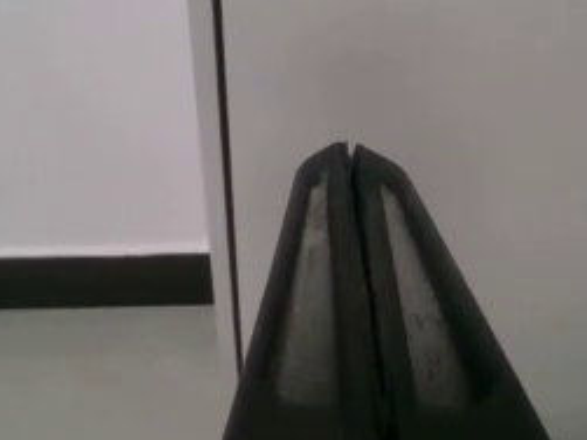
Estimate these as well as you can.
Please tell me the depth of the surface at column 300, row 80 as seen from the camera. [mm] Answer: Around 306mm.
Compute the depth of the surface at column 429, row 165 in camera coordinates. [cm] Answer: The surface at column 429, row 165 sits about 34.3cm away.
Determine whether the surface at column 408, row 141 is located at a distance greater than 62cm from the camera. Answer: No.
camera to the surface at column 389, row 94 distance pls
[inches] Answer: It's roughly 12.4in from the lens.
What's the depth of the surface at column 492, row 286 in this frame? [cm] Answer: Maybe 40.6cm.
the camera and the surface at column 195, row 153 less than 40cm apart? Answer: No.
